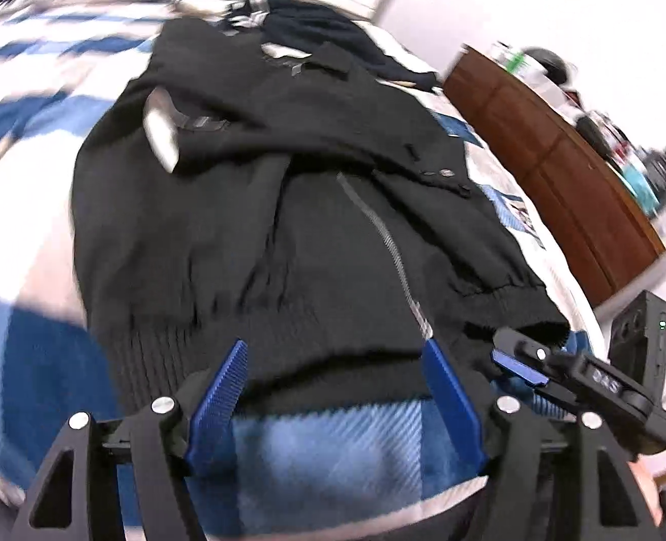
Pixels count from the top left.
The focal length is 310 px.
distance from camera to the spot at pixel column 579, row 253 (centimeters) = 69.7
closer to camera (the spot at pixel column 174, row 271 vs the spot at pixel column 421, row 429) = spot at pixel column 174, row 271
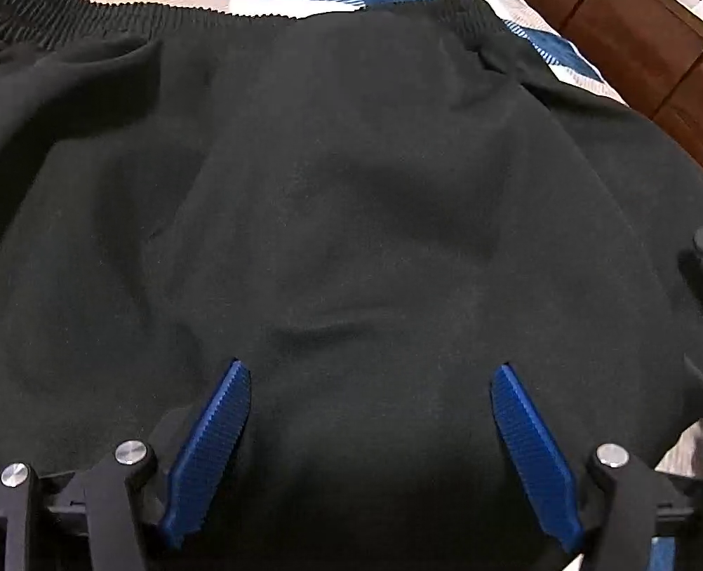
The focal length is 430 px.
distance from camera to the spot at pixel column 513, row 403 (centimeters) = 9.5
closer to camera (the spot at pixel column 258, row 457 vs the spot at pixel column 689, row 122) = spot at pixel column 258, row 457
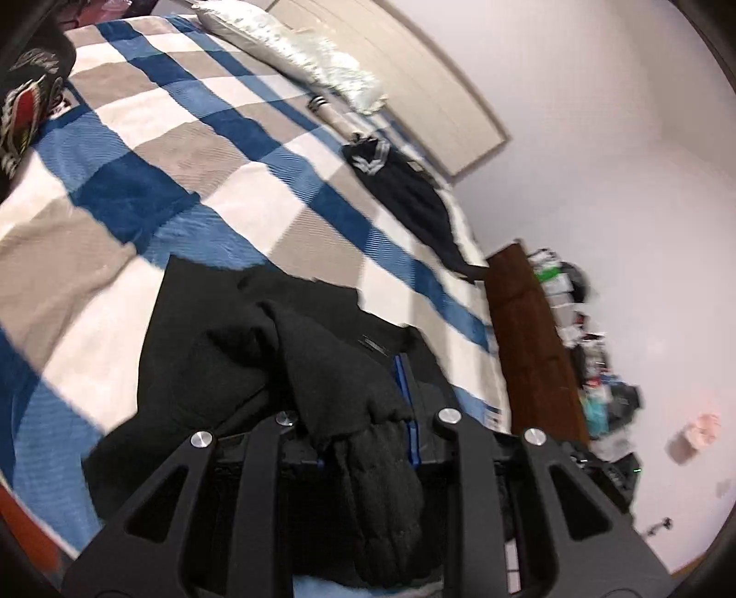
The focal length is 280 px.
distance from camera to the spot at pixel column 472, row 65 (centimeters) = 121.6
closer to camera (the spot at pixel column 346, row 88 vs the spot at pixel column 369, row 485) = spot at pixel column 369, row 485
